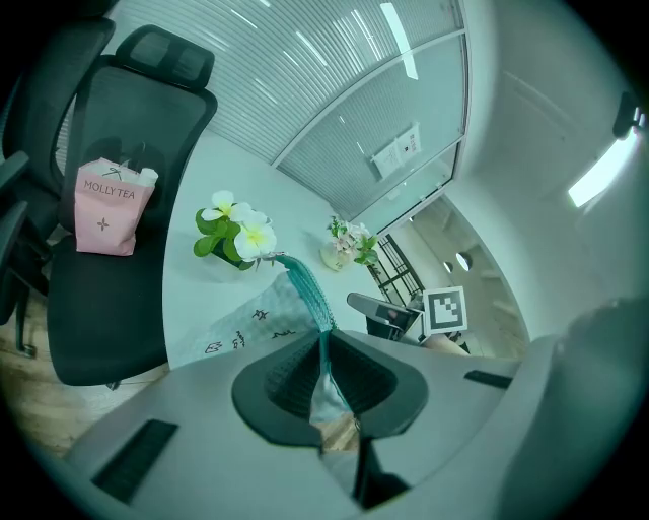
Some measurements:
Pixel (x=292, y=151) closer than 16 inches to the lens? Nope
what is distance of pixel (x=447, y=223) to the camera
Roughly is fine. About 129 inches
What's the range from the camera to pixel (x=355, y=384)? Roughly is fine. About 3 inches
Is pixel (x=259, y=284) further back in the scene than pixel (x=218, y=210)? Yep
